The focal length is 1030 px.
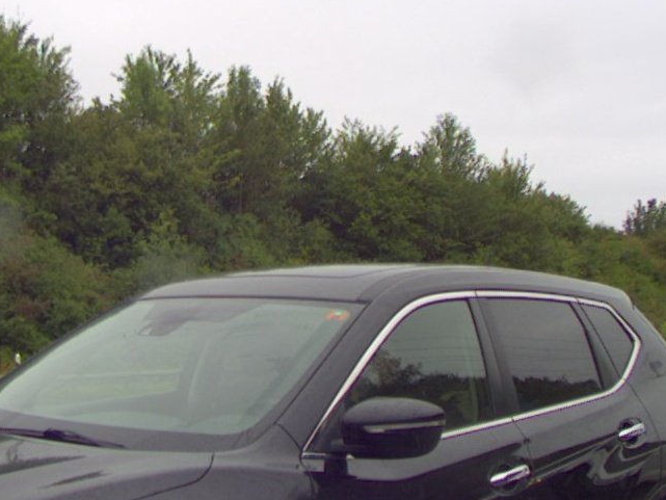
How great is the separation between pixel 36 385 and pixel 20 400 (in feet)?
0.30

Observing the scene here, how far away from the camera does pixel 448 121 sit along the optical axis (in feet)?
202

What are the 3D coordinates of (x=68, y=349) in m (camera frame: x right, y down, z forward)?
(-1.03, 0.37, 3.89)

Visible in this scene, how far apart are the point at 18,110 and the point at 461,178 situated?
86.0 feet

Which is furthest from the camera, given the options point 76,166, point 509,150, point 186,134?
point 509,150

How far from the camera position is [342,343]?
3.26 m

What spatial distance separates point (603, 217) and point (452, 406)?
80.6 metres

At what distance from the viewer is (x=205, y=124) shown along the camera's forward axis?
153 feet

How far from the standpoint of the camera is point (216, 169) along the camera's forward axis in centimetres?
5081

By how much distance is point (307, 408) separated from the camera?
4.13m

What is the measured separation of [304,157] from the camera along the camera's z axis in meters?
52.8

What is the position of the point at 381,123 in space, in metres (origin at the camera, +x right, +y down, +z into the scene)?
(2.37, -6.47, 57.00)

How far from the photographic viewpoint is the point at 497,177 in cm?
6105

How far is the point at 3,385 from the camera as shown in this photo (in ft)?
12.0

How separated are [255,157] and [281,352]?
146 feet

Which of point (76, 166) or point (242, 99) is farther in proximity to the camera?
point (242, 99)

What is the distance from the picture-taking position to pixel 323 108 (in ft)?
191

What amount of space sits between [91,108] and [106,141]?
4732mm

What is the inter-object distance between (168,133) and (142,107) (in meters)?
2.31

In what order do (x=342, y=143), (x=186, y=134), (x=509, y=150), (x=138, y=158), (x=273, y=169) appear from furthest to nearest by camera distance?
(x=509, y=150), (x=342, y=143), (x=273, y=169), (x=186, y=134), (x=138, y=158)

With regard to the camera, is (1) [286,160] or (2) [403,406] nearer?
(2) [403,406]

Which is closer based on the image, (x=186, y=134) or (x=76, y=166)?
(x=76, y=166)

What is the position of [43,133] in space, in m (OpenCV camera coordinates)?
(-11.75, -4.59, 40.88)
